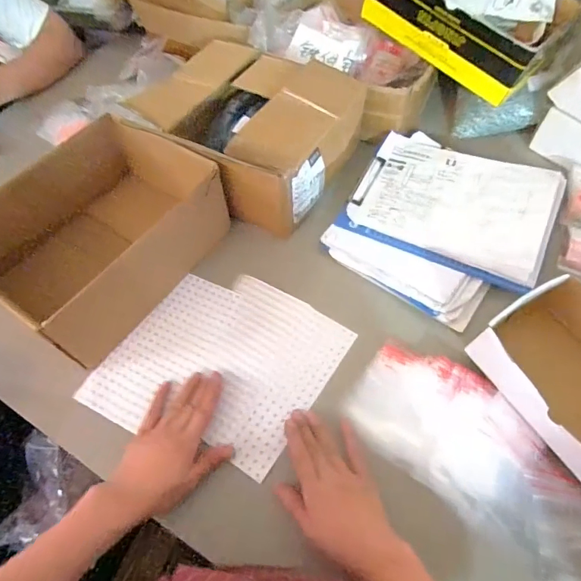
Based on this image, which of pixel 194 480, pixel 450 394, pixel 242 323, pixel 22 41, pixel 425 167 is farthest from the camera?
pixel 22 41

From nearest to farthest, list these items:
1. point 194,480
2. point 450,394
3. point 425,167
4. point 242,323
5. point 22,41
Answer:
1. point 194,480
2. point 450,394
3. point 242,323
4. point 425,167
5. point 22,41

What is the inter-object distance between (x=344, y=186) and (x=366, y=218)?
9.4 centimetres

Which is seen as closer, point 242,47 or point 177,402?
point 177,402

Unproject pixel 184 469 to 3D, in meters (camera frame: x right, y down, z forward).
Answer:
(-0.120, 0.203, 0.473)

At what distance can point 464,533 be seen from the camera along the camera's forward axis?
1.536ft

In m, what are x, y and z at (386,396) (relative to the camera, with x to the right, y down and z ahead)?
(0.123, 0.136, 0.536)

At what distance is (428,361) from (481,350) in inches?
2.72

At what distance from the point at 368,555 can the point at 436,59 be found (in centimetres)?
73.8

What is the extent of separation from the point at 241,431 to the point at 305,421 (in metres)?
0.080

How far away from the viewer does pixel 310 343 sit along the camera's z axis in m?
0.578

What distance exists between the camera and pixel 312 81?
0.704 meters

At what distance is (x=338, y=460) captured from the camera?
481 mm

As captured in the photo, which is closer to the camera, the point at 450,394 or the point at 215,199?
the point at 450,394

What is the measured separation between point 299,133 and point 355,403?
1.280ft

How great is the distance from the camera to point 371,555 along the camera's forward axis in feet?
1.414

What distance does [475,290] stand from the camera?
595 mm

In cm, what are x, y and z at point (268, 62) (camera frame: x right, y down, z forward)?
(-3.9, -39.8, 72.7)

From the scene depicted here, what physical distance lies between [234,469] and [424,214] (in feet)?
1.527

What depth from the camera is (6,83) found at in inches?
33.29

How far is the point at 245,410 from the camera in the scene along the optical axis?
21.00 inches

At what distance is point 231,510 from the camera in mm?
463

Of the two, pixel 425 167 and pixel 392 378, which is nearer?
pixel 392 378
